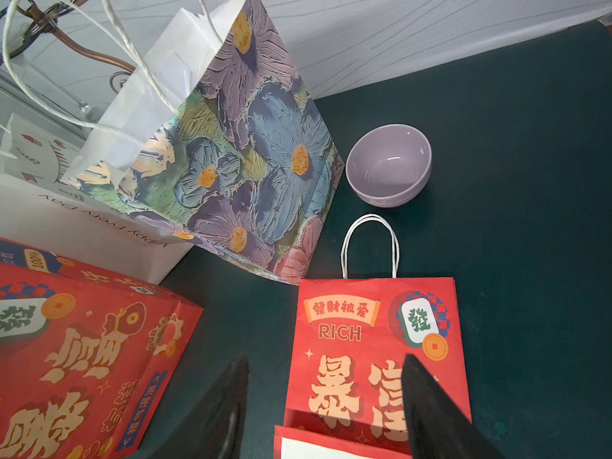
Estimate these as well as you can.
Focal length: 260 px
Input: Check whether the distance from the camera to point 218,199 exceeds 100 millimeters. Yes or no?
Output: yes
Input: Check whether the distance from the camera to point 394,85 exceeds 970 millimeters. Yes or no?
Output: no
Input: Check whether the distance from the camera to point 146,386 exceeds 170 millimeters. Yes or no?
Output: yes
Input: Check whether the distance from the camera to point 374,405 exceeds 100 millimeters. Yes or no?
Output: yes
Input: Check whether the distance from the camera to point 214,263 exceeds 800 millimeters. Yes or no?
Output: no
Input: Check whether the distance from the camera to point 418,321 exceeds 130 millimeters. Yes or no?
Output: yes
